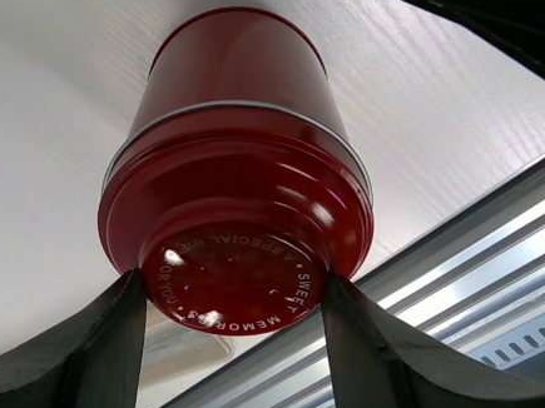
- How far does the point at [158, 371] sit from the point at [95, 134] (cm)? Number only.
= 17.1
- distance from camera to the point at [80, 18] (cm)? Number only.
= 20.9
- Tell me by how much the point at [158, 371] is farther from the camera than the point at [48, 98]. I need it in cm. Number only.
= 9.6
